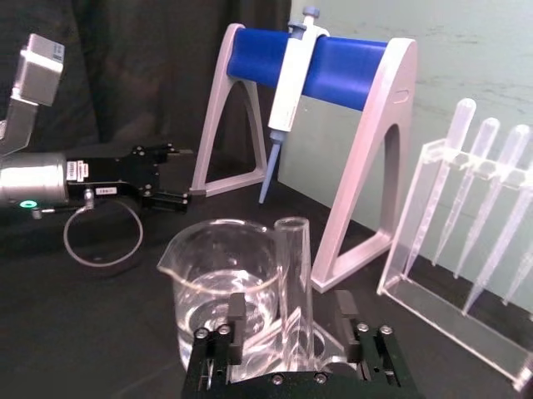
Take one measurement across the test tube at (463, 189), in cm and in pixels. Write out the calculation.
Physical size ≈ 15.7 cm
Opposite edges: (433, 264), (493, 118)
Size in the image = √((493 − 433)² + (264 − 118)²) = 158 px
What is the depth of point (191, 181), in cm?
63.6
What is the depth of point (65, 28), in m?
0.62
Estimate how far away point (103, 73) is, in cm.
70.7
